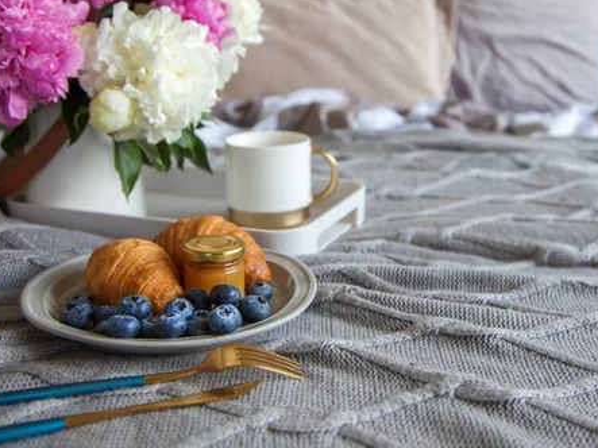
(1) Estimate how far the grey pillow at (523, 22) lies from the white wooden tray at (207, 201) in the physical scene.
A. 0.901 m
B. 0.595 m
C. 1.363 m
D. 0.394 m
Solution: A
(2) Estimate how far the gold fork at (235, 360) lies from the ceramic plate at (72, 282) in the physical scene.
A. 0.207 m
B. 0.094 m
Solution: A
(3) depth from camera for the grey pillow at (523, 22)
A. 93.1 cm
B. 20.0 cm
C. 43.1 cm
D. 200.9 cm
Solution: D
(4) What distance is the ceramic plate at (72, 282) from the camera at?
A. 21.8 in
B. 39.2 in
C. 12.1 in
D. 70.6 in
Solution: B
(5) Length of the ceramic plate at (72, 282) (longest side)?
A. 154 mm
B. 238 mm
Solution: B
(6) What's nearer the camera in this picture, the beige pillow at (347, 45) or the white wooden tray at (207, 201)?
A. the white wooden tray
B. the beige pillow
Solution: A
